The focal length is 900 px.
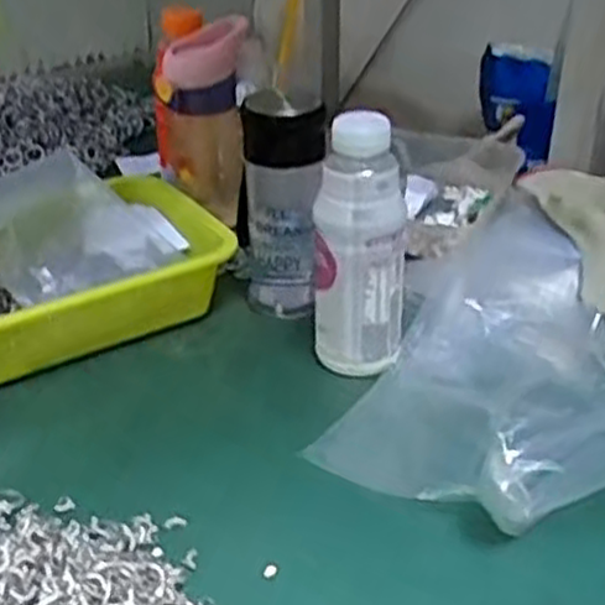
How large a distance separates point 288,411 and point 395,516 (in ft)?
0.437

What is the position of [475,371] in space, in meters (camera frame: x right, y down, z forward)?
(0.128, 0.051, 0.668)

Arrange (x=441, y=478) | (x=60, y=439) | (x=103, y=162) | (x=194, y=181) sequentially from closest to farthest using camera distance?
(x=441, y=478)
(x=60, y=439)
(x=194, y=181)
(x=103, y=162)

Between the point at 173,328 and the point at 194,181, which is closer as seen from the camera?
the point at 173,328

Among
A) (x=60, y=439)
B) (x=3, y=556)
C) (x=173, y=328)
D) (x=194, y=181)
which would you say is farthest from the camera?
(x=194, y=181)

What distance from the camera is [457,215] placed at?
2.894 feet

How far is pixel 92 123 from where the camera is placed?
3.598 feet

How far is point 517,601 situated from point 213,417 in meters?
0.251

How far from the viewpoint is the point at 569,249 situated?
784mm

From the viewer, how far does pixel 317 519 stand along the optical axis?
560 mm

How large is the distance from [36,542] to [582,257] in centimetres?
49.1

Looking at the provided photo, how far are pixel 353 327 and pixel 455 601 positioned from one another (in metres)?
0.233

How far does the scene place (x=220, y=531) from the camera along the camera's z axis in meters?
0.549

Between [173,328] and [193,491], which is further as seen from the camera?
[173,328]

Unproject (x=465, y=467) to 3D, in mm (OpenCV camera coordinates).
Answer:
(101, 102, 559)

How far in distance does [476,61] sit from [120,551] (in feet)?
6.853

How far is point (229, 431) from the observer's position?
63.2cm

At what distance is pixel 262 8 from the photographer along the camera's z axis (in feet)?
9.209

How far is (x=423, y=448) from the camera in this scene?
58.9 centimetres

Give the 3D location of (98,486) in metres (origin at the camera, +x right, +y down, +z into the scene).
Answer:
(-0.134, 0.121, 0.582)

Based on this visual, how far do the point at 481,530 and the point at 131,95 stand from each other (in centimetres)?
84.5

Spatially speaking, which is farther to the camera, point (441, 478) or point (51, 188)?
point (51, 188)

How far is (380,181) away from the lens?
62.1cm
